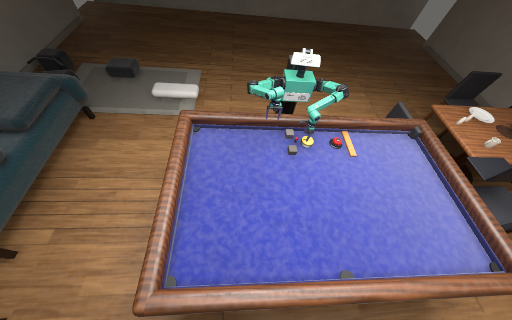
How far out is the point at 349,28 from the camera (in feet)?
16.998

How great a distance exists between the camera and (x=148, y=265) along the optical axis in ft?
3.430

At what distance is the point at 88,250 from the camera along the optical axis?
185.7cm

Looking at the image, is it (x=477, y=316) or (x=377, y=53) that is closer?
(x=477, y=316)

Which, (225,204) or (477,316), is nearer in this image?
(225,204)

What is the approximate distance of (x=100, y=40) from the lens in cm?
381.9

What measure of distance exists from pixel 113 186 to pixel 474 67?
20.981 ft

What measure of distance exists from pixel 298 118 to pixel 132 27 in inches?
178.24

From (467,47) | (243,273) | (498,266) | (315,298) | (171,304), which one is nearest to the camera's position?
(171,304)

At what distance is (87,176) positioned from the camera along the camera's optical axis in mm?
2261

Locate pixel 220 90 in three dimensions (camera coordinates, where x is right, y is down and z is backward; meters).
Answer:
(-0.588, -1.151, -3.317)

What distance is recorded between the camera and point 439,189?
163.1 cm

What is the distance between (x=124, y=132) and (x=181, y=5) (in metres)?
4.039

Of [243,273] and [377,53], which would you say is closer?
[243,273]

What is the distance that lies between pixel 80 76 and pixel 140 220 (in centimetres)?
273.0

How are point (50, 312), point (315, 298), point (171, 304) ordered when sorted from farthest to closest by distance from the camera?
point (50, 312), point (315, 298), point (171, 304)

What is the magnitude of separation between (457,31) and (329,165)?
5181 mm

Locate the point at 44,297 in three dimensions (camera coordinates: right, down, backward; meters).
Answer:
(-1.732, 1.126, -1.641)

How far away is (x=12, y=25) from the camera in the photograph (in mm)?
2884

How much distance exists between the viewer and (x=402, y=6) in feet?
16.656

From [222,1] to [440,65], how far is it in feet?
17.222

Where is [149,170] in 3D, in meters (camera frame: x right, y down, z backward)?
(-1.262, 0.124, -2.375)

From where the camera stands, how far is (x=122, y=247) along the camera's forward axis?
1.896 m
